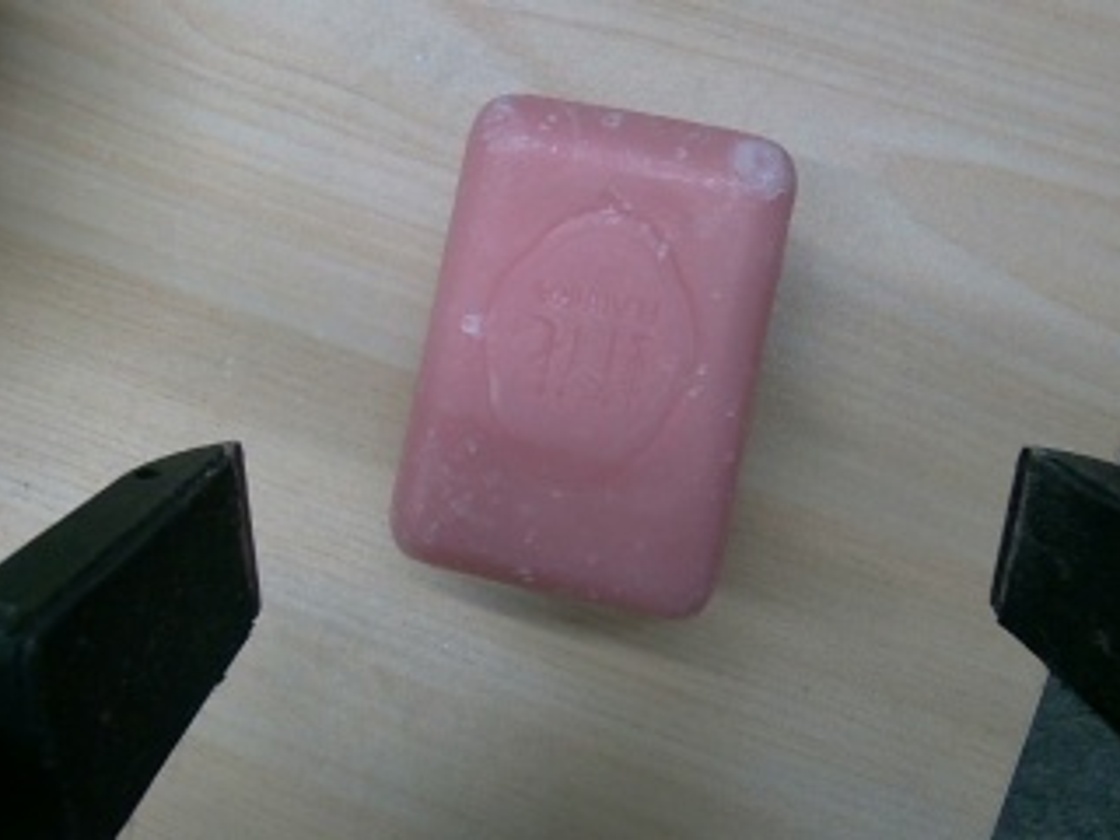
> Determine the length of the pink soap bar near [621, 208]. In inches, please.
About 2.9in, I think.
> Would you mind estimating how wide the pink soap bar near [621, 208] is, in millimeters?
50mm wide.
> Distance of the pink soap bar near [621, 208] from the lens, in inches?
That's 4.5in.
